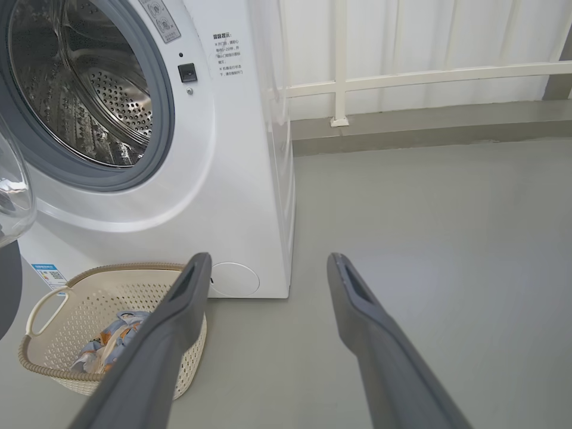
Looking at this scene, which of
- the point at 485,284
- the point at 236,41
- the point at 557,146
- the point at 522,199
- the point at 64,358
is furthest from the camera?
the point at 557,146

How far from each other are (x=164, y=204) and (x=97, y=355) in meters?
0.285

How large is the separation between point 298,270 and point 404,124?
0.781 m

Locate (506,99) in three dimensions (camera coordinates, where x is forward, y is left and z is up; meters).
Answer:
(1.175, -0.839, 0.440)

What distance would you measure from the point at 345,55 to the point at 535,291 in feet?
2.867

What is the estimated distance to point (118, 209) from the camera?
49.9cm

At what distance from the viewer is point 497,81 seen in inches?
44.88

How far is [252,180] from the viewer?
428mm

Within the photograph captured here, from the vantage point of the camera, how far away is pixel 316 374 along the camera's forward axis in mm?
490

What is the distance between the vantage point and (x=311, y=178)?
1.034 meters

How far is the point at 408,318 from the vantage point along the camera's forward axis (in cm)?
56.0

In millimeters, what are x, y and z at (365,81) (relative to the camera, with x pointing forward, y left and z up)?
(1085, -284, 479)

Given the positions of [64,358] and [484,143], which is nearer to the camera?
[64,358]

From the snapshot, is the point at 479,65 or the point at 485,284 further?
the point at 479,65

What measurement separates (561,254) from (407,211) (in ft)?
1.057

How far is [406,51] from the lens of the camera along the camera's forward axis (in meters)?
1.043

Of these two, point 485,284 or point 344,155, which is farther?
point 344,155

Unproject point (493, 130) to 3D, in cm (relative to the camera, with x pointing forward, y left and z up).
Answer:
(108.3, -72.2, 29.3)

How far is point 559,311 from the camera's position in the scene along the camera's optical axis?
0.546 metres

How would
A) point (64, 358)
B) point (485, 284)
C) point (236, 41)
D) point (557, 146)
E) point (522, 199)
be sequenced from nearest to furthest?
point (236, 41) → point (64, 358) → point (485, 284) → point (522, 199) → point (557, 146)

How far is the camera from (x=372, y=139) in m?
1.137

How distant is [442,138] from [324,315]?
34.13 inches

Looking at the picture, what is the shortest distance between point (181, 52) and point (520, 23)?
1.150 meters
